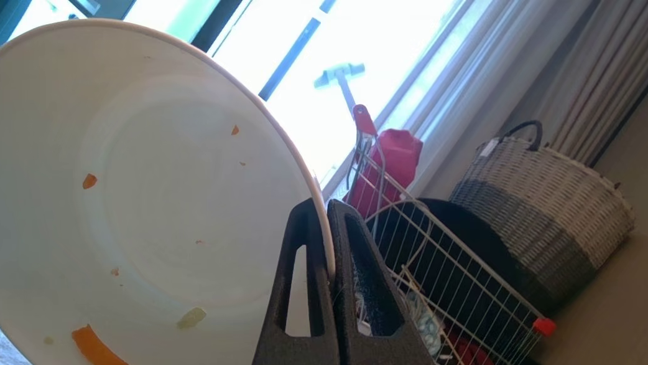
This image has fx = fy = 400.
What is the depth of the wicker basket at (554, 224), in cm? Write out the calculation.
Physical span ≈ 38.6 cm
Edge pixels: (482, 146), (596, 270)
Span in the image = √((596 - 482)² + (270 - 146)²) = 168 px
Depth = focal length · physical span / span in the image = 400 · 38.6 / 168 = 91.9 cm
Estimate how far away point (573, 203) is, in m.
0.87
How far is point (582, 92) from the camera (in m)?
1.17
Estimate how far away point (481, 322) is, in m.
0.91
